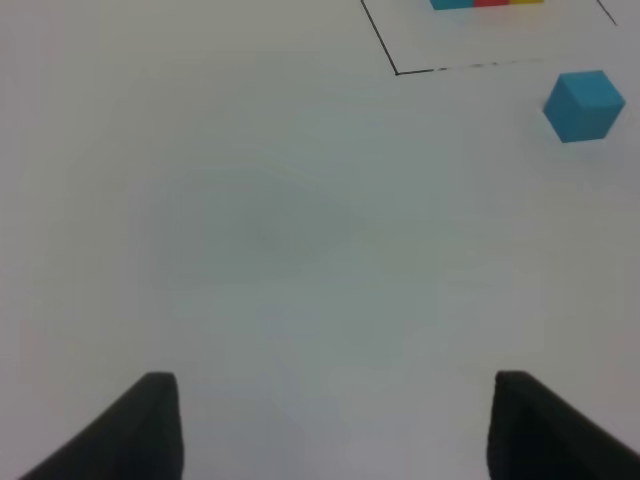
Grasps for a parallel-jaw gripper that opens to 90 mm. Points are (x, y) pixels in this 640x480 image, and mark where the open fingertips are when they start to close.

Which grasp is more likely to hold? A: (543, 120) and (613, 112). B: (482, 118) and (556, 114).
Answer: A

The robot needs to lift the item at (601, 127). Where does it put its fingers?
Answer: [[533, 102], [622, 126]]

